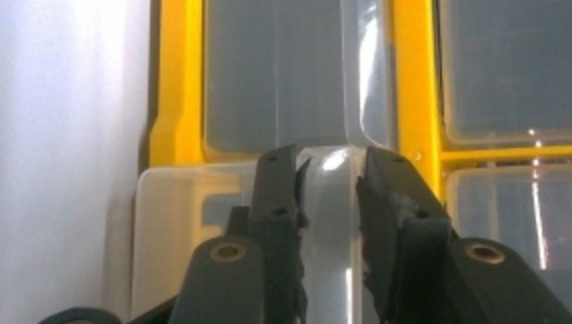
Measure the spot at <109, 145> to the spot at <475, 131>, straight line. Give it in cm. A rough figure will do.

13

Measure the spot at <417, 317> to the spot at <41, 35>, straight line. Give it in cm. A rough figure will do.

15

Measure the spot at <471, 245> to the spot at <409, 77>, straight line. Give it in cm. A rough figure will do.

8

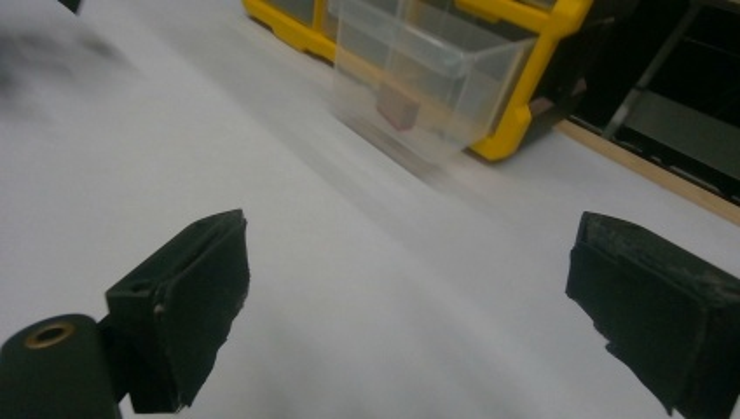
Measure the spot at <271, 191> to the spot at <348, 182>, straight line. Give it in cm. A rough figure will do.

5

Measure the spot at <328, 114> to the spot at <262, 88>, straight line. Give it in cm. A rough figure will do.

7

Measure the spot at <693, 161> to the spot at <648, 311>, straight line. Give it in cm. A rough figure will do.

175

